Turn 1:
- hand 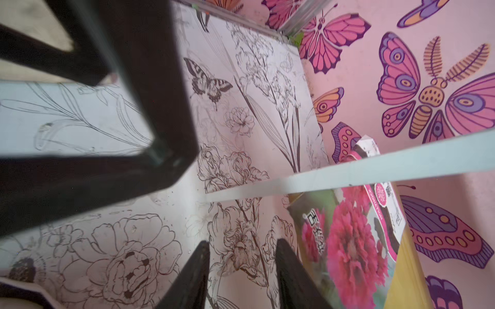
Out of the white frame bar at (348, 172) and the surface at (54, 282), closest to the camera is the white frame bar at (348, 172).
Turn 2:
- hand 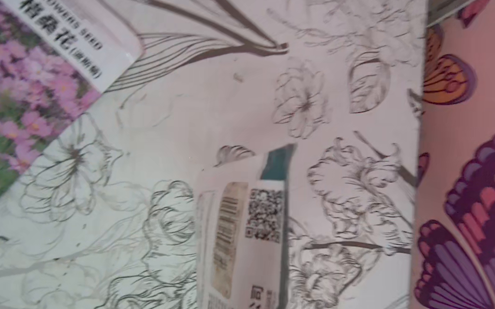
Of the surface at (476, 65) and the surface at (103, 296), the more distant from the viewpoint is the surface at (476, 65).
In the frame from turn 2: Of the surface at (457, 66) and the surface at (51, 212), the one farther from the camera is the surface at (457, 66).
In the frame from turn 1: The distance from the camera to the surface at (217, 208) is 0.25 m.
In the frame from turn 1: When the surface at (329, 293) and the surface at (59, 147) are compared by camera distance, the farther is the surface at (59, 147).
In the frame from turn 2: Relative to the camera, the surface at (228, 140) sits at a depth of 0.24 m.
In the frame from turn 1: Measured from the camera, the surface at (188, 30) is 0.29 m away.
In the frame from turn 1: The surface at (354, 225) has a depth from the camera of 0.14 m.
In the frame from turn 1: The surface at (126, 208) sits 0.19 m from the camera.
